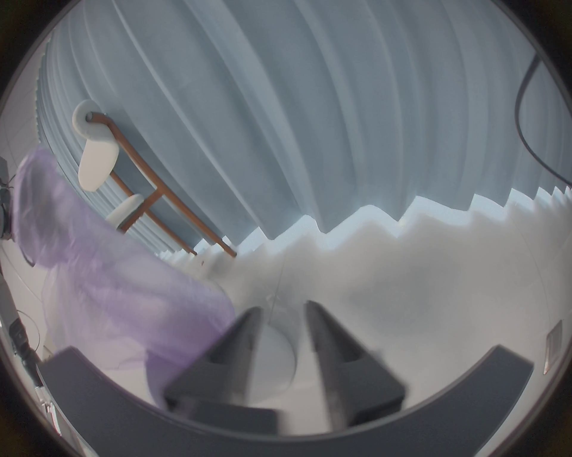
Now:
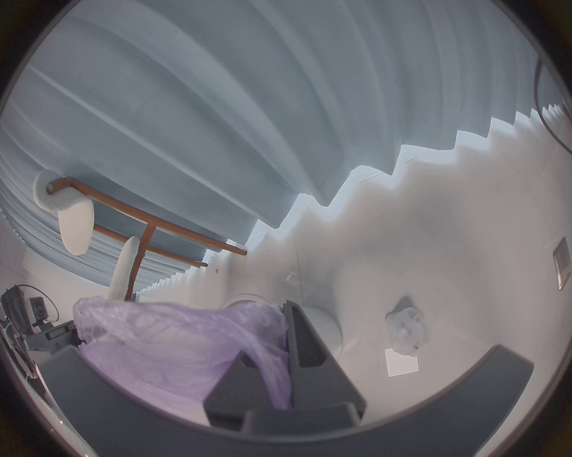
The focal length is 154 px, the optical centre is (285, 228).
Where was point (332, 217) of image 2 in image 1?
[328, 247]
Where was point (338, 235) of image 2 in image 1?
[327, 266]
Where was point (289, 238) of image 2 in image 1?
[279, 255]
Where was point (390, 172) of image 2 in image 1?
[397, 219]
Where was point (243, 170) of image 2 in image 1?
[258, 173]
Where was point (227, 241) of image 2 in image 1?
[223, 237]
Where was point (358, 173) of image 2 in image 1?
[366, 211]
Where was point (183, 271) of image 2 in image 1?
[173, 251]
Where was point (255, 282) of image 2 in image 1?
[232, 285]
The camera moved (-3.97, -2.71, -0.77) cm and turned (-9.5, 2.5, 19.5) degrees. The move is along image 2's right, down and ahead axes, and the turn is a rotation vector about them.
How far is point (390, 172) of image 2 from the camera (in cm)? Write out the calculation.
In image 1: (397, 219)
Lens distortion: too large to triangulate
Estimated depth ≈ 38.1 cm
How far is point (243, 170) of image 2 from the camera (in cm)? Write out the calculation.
In image 1: (258, 173)
Lens distortion: small
Corrected for the turn = (258, 173) rotated by (9.5, -2.5, -19.5) degrees = (226, 157)
Disparity in x = 226 - 243 = -17 px
Pixels from centre = 226 - 285 = -59 px
Depth = (focal length * move right - pixels from centre * move ahead) / disparity = (154 * (-3.97) - (-59) * (-0.77)) / (-17) = (-611.38 - 45.43) / (-17) = -656.81 / (-17) = 38.6 cm
